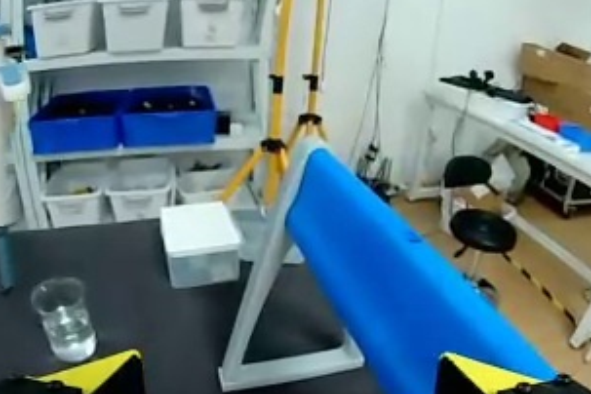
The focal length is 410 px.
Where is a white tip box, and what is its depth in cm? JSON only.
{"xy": [199, 244], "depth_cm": 55.0}
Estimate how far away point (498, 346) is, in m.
0.137
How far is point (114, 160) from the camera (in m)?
1.981
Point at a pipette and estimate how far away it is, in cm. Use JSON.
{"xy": [2, 158], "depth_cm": 21.6}
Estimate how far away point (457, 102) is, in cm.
210.0
